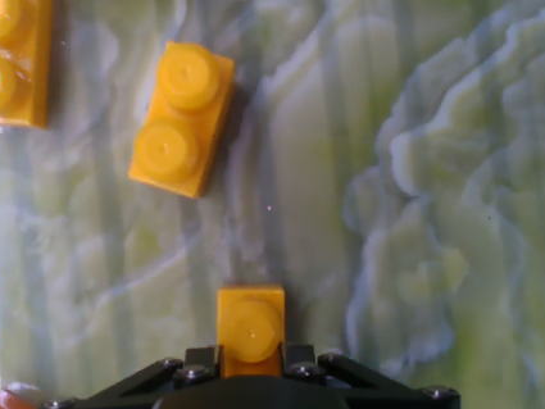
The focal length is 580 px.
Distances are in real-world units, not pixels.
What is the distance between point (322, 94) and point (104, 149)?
0.113m

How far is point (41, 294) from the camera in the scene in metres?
0.284

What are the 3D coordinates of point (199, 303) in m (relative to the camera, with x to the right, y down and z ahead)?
(-0.036, 0.049, 0.288)

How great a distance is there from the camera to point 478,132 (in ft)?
0.976

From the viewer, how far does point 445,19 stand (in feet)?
0.973

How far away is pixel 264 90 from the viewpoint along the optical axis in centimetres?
29.1

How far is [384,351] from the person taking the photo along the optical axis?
29.2cm

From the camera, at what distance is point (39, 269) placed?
11.19 inches

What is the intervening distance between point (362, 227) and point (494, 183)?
0.071 metres

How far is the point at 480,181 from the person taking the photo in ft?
0.975

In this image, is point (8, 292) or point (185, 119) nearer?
point (185, 119)

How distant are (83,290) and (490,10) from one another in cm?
24.8

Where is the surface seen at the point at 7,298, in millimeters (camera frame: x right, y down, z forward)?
(-130, 46, 283)

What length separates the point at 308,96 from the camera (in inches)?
11.52

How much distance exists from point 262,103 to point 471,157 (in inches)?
4.32

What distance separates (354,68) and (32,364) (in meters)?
0.217

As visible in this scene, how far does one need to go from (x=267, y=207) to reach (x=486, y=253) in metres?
0.113

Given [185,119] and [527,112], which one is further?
[527,112]

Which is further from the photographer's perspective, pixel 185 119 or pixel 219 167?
pixel 219 167

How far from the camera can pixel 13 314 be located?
283mm

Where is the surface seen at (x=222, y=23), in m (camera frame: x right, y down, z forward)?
(-0.025, -0.091, 0.290)
